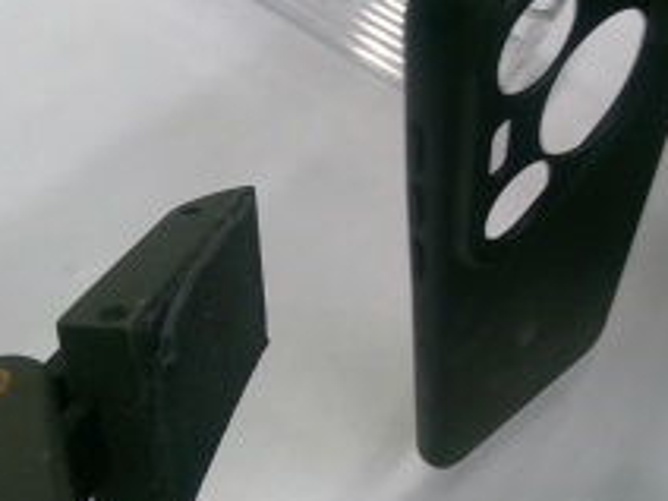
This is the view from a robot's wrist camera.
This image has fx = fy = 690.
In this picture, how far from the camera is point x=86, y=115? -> Around 28.4 centimetres.
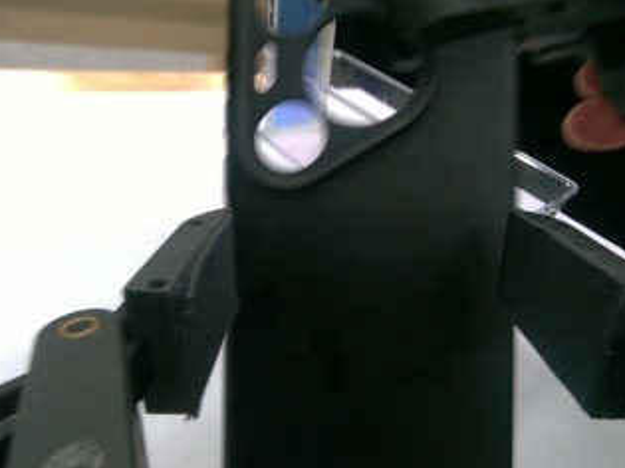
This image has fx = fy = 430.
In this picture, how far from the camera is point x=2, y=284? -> Around 20.5 centimetres.
